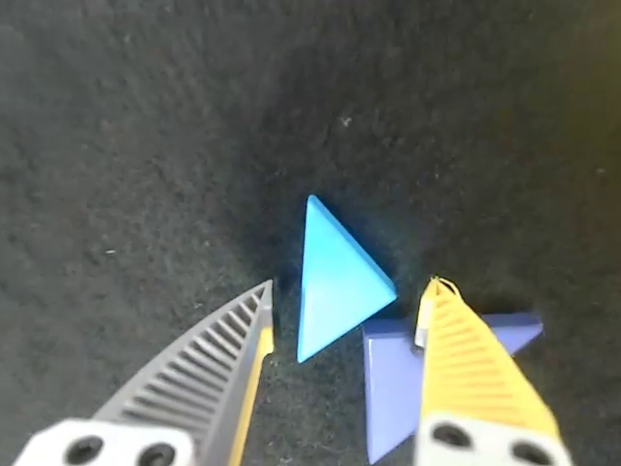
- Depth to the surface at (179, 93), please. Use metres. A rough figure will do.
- 0.10 metres.
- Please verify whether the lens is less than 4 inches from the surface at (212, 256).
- Nope.
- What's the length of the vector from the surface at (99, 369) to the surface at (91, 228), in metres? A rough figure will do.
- 0.05 metres.
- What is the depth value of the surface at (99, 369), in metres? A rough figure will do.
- 0.14 metres.
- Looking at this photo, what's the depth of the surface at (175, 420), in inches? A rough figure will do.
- 3 inches.
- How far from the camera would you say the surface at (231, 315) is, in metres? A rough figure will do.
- 0.11 metres.
